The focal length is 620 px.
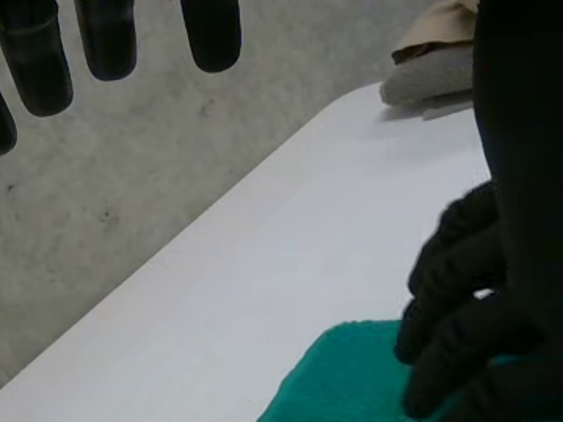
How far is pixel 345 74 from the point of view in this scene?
1024 mm

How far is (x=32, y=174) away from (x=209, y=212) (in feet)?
0.75

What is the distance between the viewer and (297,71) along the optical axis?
0.96m

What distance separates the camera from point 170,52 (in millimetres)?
811

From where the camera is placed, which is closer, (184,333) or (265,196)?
(184,333)

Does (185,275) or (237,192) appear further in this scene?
(237,192)

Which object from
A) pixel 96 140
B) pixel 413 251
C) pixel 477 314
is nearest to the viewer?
pixel 477 314

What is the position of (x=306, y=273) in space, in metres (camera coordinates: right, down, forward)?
(0.020, 0.051, 0.497)

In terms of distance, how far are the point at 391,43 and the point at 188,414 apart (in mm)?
854

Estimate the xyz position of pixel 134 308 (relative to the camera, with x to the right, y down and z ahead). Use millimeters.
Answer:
(-155, 102, 632)

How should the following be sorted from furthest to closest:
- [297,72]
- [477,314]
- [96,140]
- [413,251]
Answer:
[297,72], [96,140], [413,251], [477,314]

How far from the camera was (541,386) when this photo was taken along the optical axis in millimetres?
173

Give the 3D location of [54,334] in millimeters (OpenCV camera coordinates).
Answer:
(-262, 142, 679)

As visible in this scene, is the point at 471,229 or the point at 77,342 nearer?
the point at 471,229

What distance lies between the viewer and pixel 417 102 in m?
0.73

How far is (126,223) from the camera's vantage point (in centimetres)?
75.2

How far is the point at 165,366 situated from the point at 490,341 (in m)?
0.34

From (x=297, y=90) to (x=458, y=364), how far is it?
78.6 cm

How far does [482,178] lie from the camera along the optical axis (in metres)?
0.49

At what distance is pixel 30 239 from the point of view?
67.2cm

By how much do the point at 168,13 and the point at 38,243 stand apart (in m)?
0.35

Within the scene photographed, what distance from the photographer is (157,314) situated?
583 mm

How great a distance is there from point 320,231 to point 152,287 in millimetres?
213
